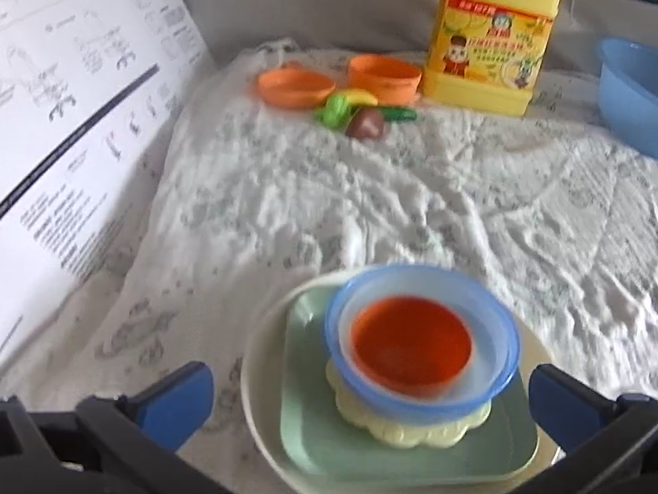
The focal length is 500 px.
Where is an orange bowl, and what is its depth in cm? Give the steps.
Position in the image: (402, 87)
Edge pixels: (348, 68), (416, 90)
Size in pixels = √((416 − 348)² + (90 − 68)²) = 71 px
Physical size ≈ 8.7 cm
Depth = focal length × physical size ÷ size in pixels = 500 × 8.7 ÷ 71 = 61.3 cm
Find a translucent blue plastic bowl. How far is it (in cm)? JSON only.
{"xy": [657, 106], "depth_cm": 53.7}
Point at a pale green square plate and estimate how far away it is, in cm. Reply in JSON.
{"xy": [321, 443], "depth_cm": 24.4}
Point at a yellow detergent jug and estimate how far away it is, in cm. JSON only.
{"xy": [495, 15], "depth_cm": 54.4}
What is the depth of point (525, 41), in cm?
56.3
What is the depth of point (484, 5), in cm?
53.9
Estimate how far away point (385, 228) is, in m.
0.408
